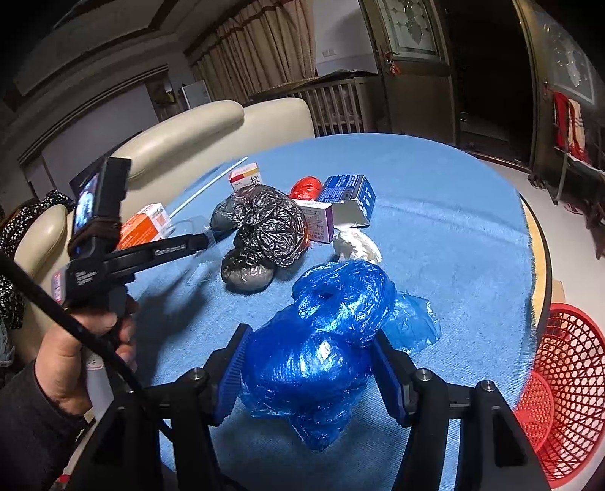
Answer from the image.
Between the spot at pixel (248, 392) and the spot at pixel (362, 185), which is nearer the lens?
The spot at pixel (248, 392) is the nearer one.

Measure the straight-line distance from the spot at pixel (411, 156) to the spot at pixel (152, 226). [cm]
My estimate is 55.4 centimeters.

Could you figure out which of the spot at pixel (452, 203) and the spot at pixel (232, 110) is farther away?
The spot at pixel (232, 110) is farther.

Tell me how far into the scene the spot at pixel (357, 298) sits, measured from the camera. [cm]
The spot at pixel (357, 298) sits about 10.3 centimeters away.

